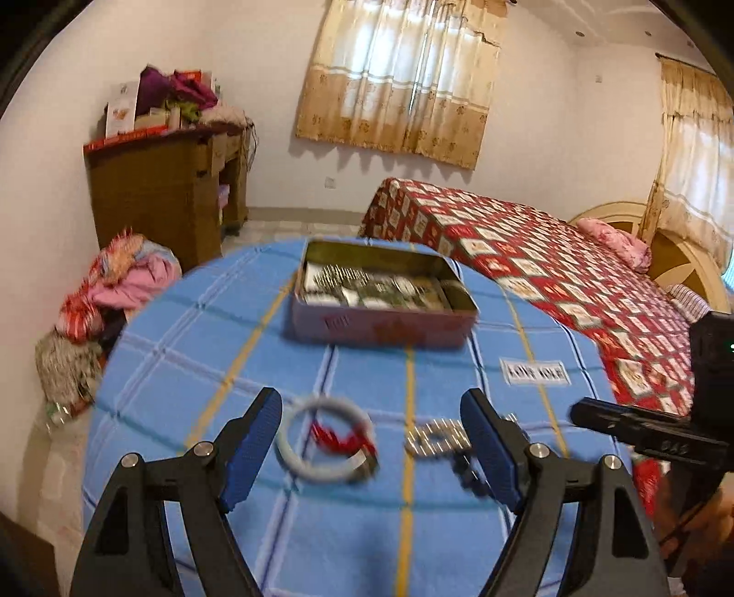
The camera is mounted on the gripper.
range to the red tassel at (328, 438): 189 mm.
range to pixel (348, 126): 1756 mm.
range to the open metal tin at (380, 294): 372 mm.
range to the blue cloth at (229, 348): 248 mm.
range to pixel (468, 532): 146 mm.
